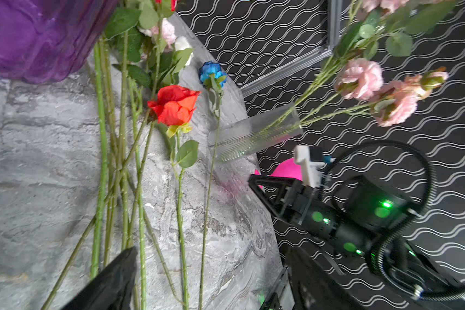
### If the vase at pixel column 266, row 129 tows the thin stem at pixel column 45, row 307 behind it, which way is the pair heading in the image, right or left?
right

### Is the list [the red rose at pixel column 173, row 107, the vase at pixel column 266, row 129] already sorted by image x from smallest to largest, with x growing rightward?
yes

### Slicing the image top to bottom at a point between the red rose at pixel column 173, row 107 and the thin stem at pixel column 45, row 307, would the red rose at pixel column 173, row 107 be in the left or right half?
right

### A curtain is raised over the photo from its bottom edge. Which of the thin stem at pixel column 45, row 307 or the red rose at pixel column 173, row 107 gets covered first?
the thin stem

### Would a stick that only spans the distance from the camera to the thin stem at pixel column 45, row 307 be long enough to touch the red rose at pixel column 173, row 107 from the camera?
no

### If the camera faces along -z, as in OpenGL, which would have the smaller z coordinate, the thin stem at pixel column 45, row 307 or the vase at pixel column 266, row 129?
the vase

